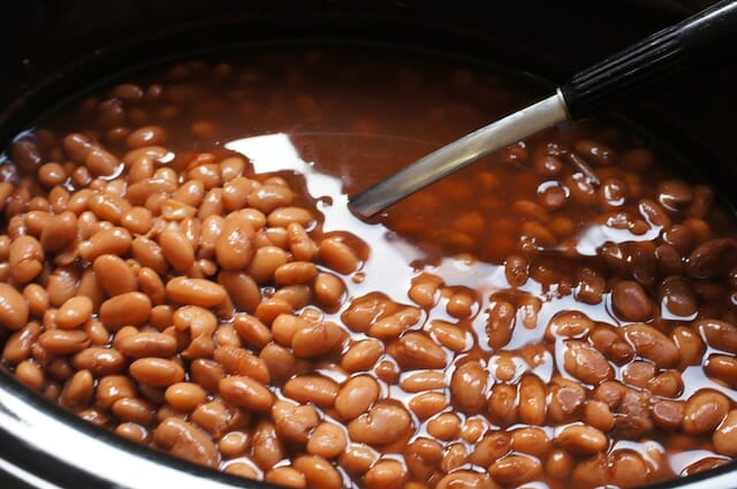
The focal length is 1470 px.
the metal spoon handle at [461, 154] depth (from camera): 14.5 in
the pinto bean at [185, 442] camera depth: 13.0 in
the spot at pixel [487, 108]/the spot at pixel [263, 335] closer to camera: the spot at pixel [263, 335]
the spot at pixel [651, 400] camera distance: 13.6 in
depth at the spot at pixel [690, 289]: 14.6 in
